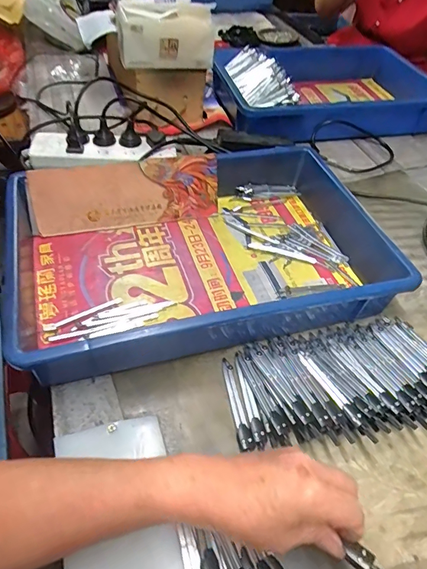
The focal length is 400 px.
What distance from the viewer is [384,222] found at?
24.46 inches

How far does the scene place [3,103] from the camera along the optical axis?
2.745 feet

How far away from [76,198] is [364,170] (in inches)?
18.70

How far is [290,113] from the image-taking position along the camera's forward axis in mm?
689

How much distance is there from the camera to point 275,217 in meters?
0.592

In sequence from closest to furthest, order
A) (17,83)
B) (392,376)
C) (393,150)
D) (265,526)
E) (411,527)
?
(265,526) → (411,527) → (392,376) → (393,150) → (17,83)

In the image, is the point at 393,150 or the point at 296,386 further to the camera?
the point at 393,150

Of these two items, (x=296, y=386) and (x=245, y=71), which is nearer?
(x=296, y=386)

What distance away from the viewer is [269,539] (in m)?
0.260

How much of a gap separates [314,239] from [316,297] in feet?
0.576

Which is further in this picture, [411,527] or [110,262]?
[110,262]

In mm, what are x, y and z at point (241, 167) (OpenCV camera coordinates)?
(40, -170, 587)

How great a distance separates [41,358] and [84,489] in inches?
4.73

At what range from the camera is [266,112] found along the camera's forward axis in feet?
2.197

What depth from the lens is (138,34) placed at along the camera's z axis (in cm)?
60.8

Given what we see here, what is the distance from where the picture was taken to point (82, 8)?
929mm

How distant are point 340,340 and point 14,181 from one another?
418 millimetres

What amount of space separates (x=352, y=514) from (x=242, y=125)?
59.9 centimetres

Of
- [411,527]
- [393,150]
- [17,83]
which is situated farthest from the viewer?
[17,83]

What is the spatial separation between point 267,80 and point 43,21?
46.2cm

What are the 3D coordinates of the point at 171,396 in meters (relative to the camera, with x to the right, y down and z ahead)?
(-0.043, 0.113, 0.405)

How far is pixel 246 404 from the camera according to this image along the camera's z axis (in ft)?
1.316

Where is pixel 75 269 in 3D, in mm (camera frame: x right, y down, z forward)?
(-169, -18, 490)
